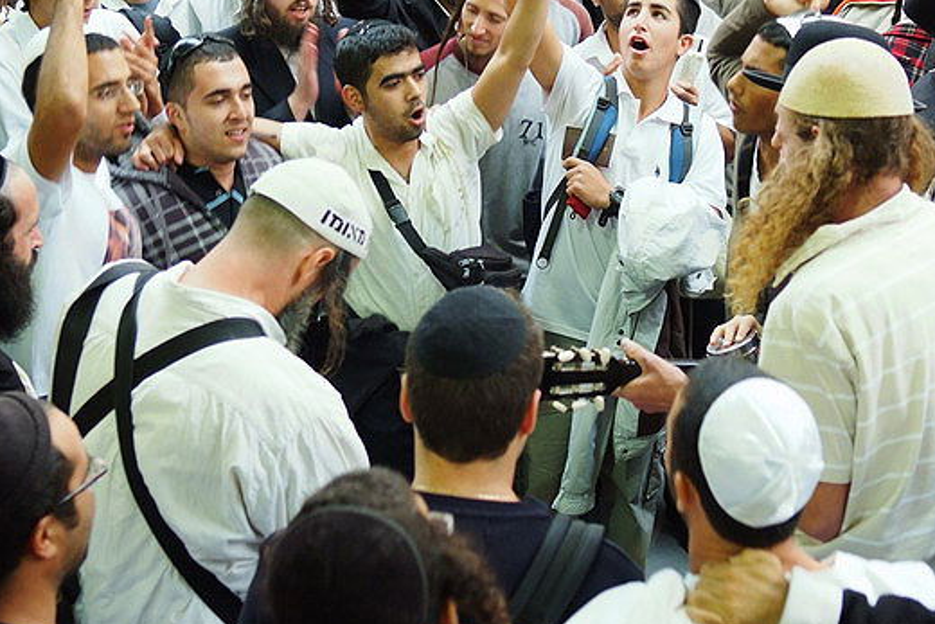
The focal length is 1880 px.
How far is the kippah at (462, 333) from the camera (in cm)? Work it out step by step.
Endpoints: (411, 333), (529, 333)
Actual span ≈ 14.7 cm
Span in pixels = 529 − 411 = 118 px
Depth = focal length × actual span / span in pixels = 1880 × 14.7 / 118 = 234.2 cm
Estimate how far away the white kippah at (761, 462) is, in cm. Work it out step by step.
Endpoints: (761, 377), (761, 529)
Actual span ≈ 16.6 cm
Span in pixels = 529 − 377 = 152 px
Depth = focal length × actual span / span in pixels = 1880 × 16.6 / 152 = 205.3 cm
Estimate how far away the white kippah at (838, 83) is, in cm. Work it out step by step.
Endpoints: (776, 104), (914, 103)
Actual span ≈ 19.5 cm
Span in pixels = √((914 − 776)² + (104 − 103)²) = 138 px
Depth = focal length × actual span / span in pixels = 1880 × 19.5 / 138 = 265.7 cm
